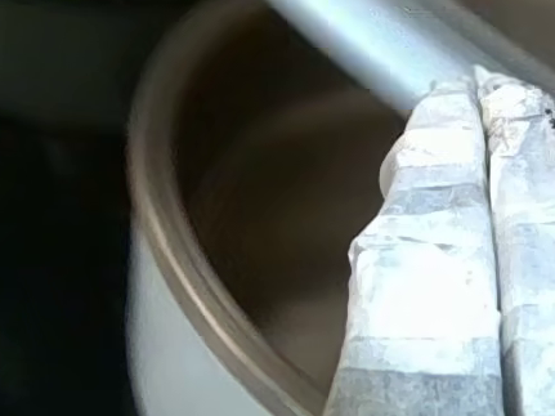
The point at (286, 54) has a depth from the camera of 15.7 in.
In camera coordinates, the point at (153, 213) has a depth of 10.2 in.
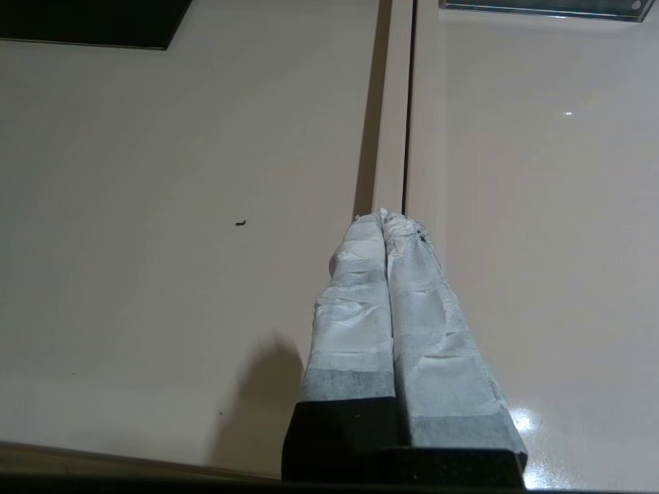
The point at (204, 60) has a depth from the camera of 13.2 in.
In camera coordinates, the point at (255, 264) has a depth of 10.1 in.
